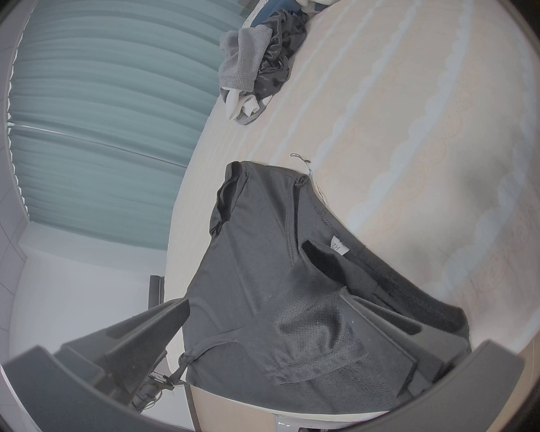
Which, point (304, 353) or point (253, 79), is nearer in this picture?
point (304, 353)

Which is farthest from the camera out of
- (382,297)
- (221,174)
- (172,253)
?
(172,253)

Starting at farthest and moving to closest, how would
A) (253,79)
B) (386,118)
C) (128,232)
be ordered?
(128,232) > (253,79) > (386,118)

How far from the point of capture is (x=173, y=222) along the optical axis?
4.328 feet

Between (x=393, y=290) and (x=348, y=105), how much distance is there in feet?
0.577

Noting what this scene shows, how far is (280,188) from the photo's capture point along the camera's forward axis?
20.0 centimetres

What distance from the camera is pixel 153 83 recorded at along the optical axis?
0.923 m

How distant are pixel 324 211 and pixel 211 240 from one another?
0.289 meters

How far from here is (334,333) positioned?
0.335 feet

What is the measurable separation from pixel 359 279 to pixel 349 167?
9.6 centimetres

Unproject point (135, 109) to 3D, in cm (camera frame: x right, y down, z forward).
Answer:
(-117.3, -95.5, 98.8)

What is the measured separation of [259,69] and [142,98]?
1496mm

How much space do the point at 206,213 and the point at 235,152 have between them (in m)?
0.198

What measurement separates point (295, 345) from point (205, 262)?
0.313 meters

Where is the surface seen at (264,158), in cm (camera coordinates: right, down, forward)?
(-0.9, -9.4, 25.8)

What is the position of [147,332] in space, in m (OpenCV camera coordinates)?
(-0.050, 0.049, 0.047)

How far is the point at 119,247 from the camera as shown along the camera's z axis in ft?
6.027

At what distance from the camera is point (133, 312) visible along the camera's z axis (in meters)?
1.539

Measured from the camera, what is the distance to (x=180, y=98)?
111.3 centimetres

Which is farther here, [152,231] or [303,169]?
[152,231]

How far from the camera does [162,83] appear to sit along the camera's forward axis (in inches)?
37.66

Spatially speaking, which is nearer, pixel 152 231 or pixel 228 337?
pixel 228 337

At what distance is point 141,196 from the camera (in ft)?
5.181
